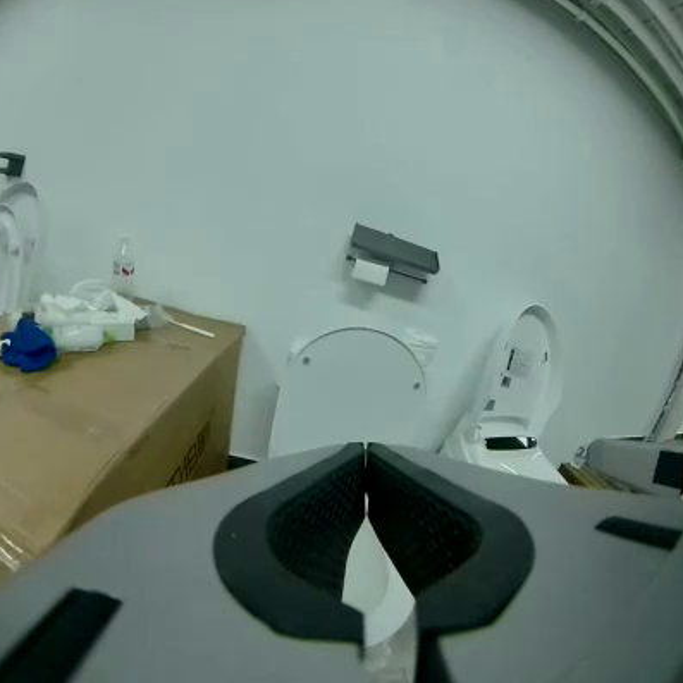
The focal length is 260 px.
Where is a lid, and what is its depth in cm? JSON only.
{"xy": [355, 386], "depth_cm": 60.3}
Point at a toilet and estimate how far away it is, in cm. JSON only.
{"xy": [498, 436], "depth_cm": 83.4}
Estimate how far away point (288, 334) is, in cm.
85.7
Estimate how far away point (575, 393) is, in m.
1.123
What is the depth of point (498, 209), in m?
0.843
